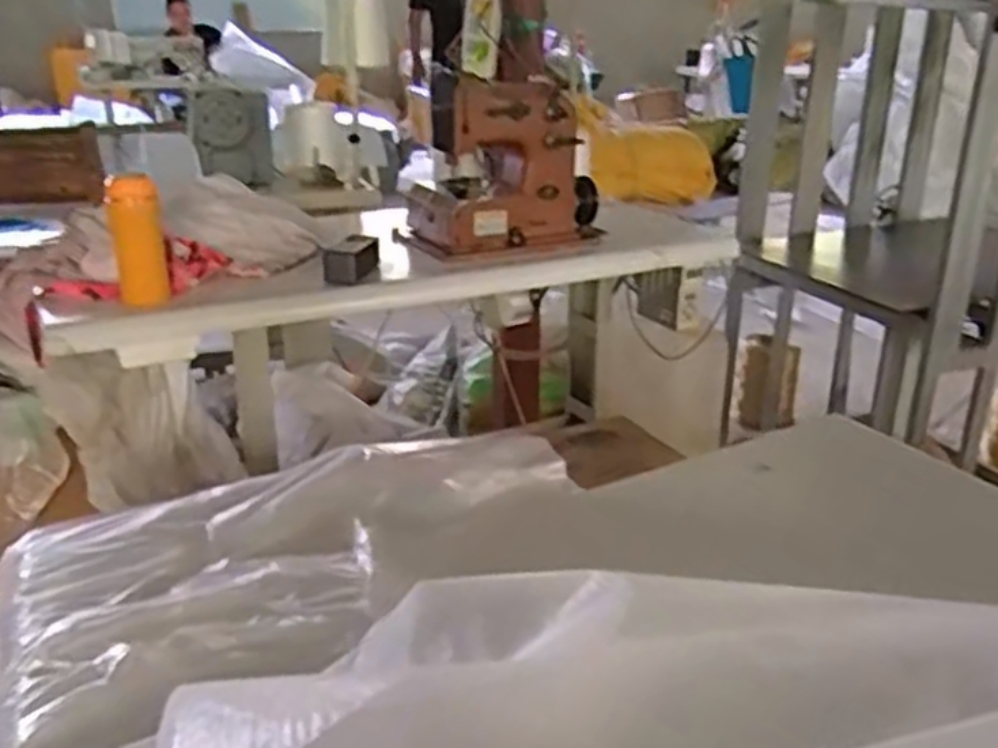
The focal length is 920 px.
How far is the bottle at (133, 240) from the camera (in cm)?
120.6
